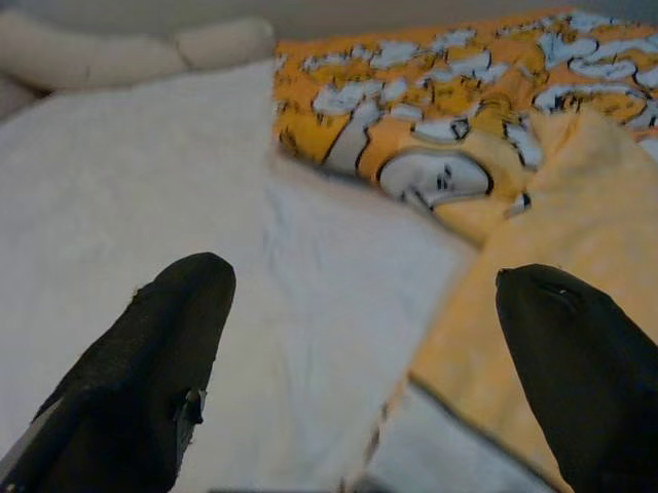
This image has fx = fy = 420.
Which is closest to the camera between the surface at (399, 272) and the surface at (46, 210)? surface at (399, 272)
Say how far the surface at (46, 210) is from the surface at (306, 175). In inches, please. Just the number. 14.4
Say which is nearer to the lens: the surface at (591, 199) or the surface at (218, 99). surface at (591, 199)
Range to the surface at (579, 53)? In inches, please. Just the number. 32.4
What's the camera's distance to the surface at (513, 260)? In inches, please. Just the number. 13.2
